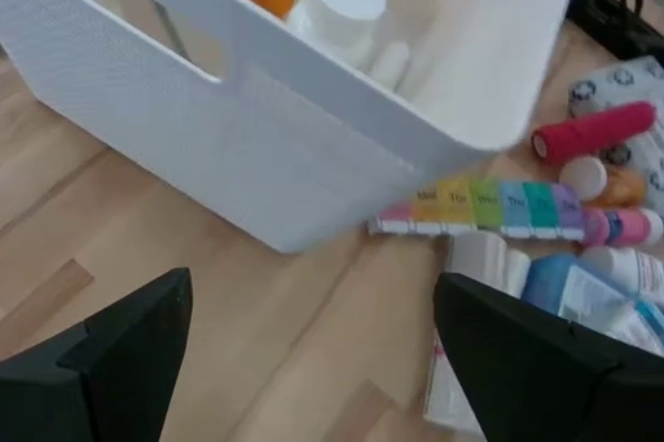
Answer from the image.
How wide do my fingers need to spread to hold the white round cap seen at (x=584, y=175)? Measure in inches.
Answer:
1.7
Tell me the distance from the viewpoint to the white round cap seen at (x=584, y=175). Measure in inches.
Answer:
16.6
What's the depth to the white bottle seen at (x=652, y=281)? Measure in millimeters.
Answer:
382
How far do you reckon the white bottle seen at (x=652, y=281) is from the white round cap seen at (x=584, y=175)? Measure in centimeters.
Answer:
11.4
